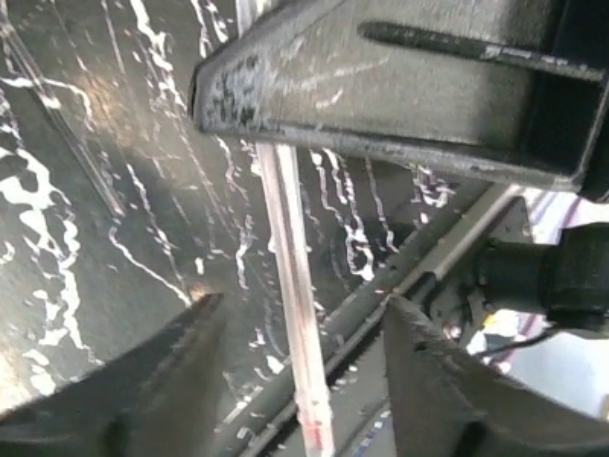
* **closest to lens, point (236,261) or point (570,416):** point (570,416)
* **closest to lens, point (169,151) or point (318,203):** point (169,151)
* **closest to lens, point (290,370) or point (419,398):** point (419,398)
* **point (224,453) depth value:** 13.9 inches
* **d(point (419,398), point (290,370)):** 11.6 inches
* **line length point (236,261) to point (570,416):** 11.1 inches
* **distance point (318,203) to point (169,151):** 4.7 inches
